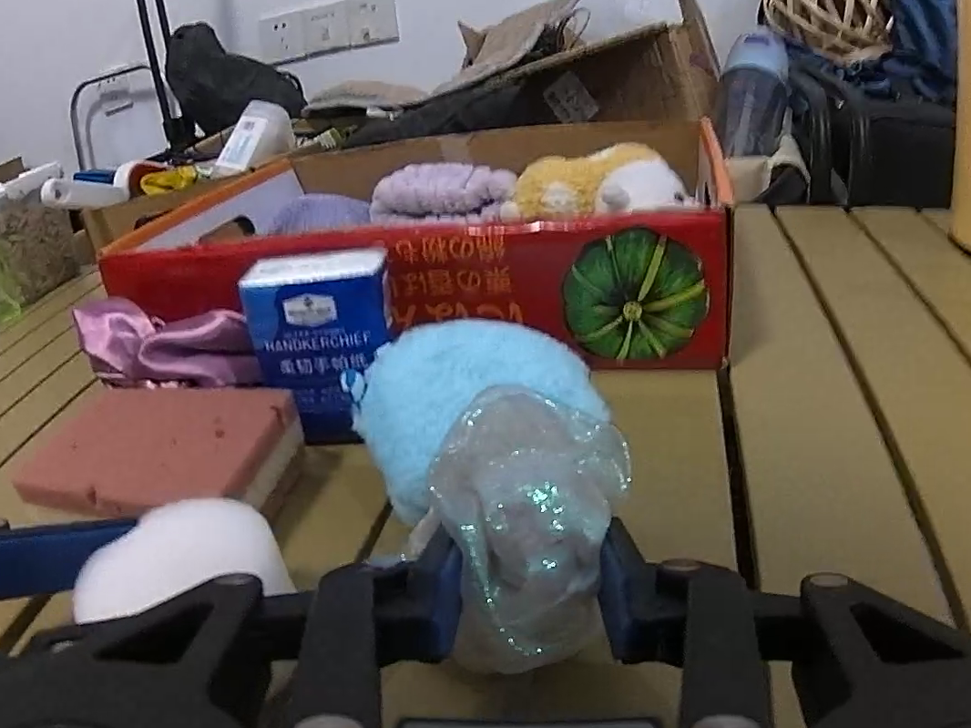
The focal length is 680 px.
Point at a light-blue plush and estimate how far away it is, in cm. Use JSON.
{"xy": [420, 381], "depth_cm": 21.2}
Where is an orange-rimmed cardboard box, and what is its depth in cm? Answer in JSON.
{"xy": [638, 291], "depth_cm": 25.8}
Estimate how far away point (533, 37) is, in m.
0.641
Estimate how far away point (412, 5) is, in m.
0.943
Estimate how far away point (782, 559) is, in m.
0.178
